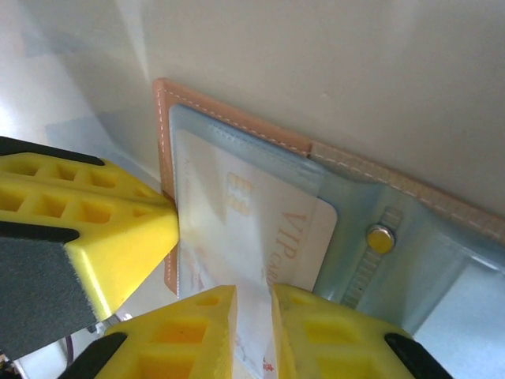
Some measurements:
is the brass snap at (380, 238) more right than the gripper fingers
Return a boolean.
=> True
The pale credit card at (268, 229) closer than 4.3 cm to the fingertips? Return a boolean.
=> True
